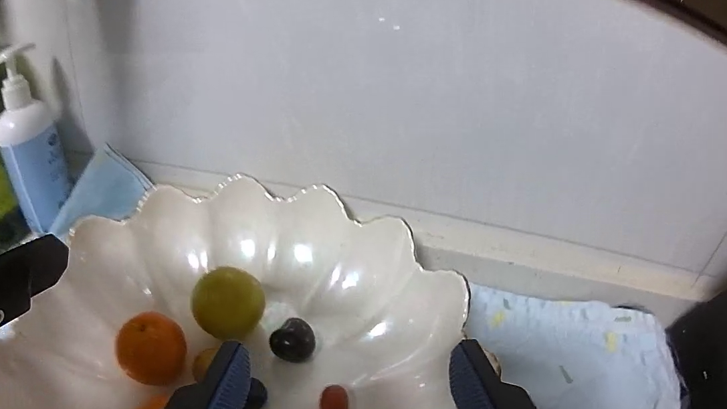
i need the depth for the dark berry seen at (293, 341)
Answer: 24.4 centimeters
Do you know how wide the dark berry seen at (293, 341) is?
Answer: 2.7 centimeters
